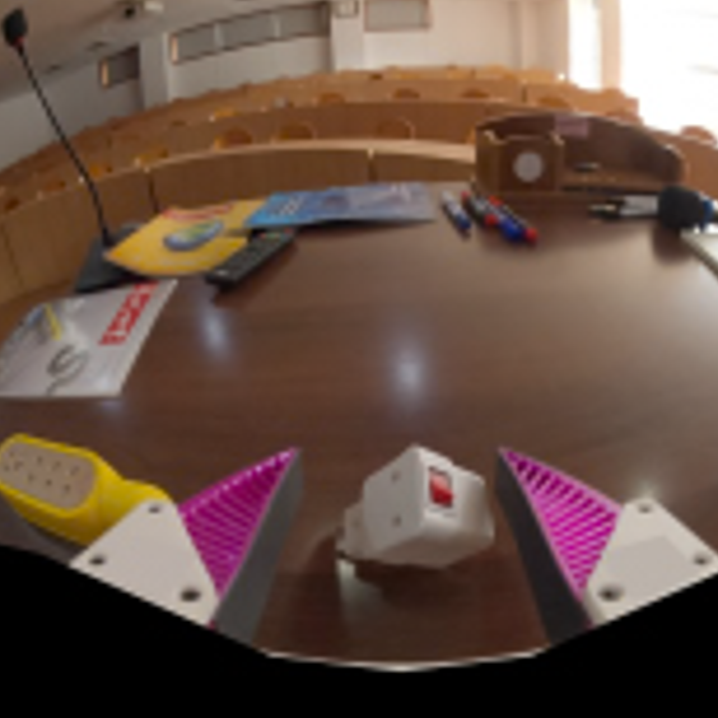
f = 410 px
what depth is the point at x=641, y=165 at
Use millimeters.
623
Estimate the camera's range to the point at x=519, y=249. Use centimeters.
45.3
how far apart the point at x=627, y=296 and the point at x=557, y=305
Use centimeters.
8.7
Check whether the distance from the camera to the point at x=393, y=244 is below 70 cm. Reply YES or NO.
YES
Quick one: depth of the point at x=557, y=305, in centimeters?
35.6
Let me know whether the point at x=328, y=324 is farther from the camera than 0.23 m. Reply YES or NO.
YES
